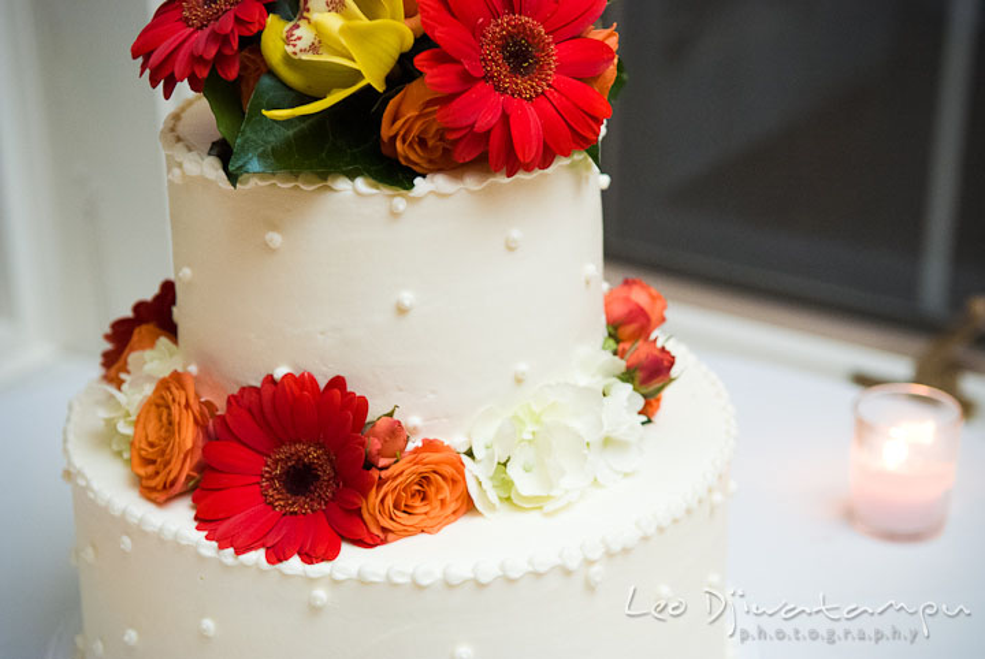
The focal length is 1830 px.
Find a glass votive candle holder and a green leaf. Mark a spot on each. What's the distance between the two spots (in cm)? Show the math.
Glass votive candle holder: pixel (903, 460), depth ≈ 80.4 cm
Green leaf: pixel (315, 138), depth ≈ 57.0 cm
Offset in the image plane ≈ 26.4 cm
Depth offset = 80.4 − 57.0 = 23.4 cm
Distance = √(offset in the image plane² + depth offset²) = √(26.4² + 23.4²) = 35.3 cm
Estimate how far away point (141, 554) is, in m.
0.607
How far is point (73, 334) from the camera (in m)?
1.026
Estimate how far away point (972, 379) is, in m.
0.987
